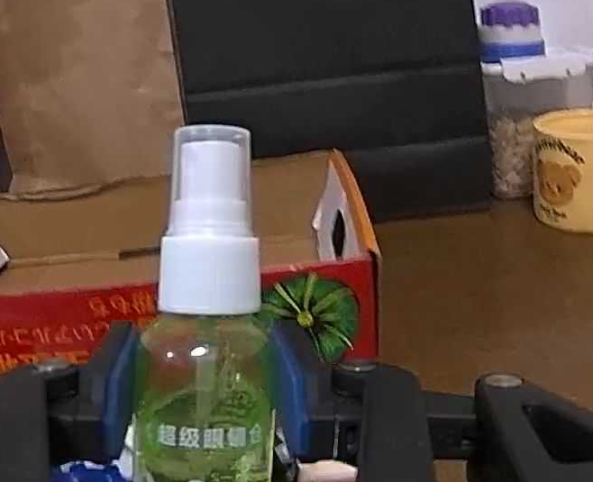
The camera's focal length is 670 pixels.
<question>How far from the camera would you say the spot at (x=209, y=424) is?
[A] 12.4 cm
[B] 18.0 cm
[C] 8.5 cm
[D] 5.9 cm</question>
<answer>[A]</answer>
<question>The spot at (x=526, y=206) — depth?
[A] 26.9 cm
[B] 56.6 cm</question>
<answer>[B]</answer>
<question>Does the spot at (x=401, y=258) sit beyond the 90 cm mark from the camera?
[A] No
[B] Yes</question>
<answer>[A]</answer>
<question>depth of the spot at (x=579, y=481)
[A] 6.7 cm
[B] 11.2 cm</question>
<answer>[A]</answer>
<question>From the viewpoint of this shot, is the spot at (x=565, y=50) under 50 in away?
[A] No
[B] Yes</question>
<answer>[B]</answer>
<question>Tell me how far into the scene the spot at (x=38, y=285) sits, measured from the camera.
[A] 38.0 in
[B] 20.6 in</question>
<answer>[B]</answer>
